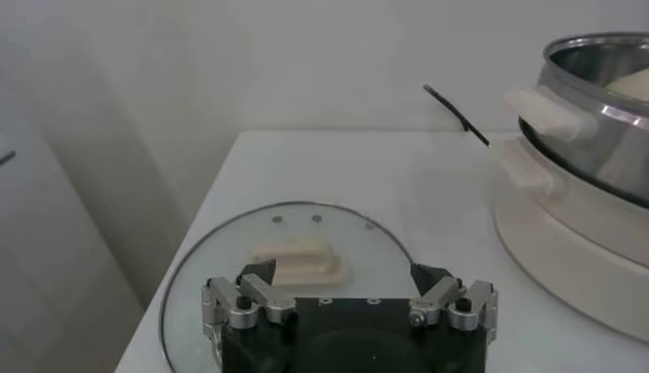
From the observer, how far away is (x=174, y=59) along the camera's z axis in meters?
0.590

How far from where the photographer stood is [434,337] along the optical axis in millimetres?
141

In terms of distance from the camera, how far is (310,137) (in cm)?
63.9

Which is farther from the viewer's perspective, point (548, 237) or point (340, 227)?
point (340, 227)

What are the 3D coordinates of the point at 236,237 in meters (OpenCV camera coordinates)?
(-0.114, 0.063, 0.425)

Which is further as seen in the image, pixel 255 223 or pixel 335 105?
pixel 335 105

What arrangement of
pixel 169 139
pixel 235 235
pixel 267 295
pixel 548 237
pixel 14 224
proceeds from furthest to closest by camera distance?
1. pixel 169 139
2. pixel 14 224
3. pixel 235 235
4. pixel 548 237
5. pixel 267 295

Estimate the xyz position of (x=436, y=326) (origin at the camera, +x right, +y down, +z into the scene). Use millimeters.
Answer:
(50, 63, 150)

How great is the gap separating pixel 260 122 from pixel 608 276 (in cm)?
57.0

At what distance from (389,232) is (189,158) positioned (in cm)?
48.3

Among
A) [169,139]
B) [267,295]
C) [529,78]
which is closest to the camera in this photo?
[267,295]

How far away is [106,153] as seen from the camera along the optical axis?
2.325 ft

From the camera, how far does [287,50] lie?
57.8 centimetres

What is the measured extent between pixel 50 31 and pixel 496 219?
0.776 m

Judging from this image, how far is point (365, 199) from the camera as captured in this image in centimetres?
49.7

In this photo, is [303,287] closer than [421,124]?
Yes

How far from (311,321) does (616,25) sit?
69.5 centimetres

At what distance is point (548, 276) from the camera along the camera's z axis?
358mm

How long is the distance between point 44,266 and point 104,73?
1.153 feet

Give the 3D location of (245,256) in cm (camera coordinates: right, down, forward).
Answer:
(-9.6, 8.3, 40.0)

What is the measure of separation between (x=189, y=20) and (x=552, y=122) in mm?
549

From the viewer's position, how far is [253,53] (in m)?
0.582

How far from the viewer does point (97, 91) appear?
627mm
